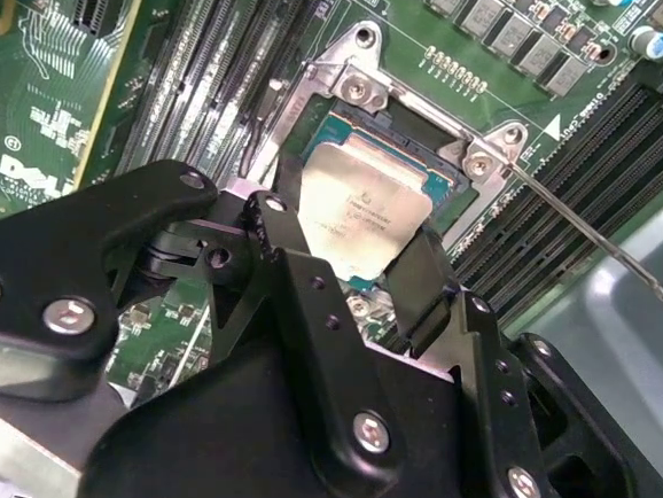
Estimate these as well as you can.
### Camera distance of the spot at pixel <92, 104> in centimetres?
14.1 cm

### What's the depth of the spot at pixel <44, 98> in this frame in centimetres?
14.0 cm

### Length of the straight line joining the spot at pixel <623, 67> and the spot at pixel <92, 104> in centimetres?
16.3 cm

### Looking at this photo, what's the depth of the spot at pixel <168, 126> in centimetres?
14.2 cm

